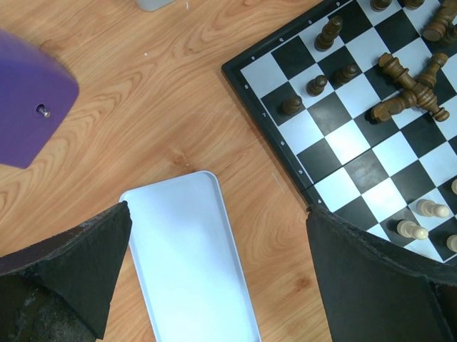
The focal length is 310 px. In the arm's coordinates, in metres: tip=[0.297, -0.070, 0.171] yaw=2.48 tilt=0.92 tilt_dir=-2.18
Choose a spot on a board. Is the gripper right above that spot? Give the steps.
Board: at (365, 167)
Where the gripper would land: (229, 195)
Offset right in the picture ≈ 0.129 m
Offset up in the picture ≈ 0.030 m
Picture right, in the arm's axes = (cos(yaw), sin(yaw)) = (cos(2.48), sin(2.48)) = (-0.789, 0.614)
Picture up, in the arm's axes = (-sin(yaw), cos(yaw)) = (-0.614, -0.789)
Move = offset right × picture right + offset up × picture up = 0.129 × (-0.789, 0.614) + 0.030 × (-0.614, -0.789) = (-0.120, 0.056) m
Target = tip + move = (0.297, -0.070) + (-0.120, 0.056) = (0.177, -0.014) m
Distance to move = √((-0.120)² + 0.056²) = 0.132 m
Lined up (within 0.02 m)? 0.132 ≥ 0.02, so no
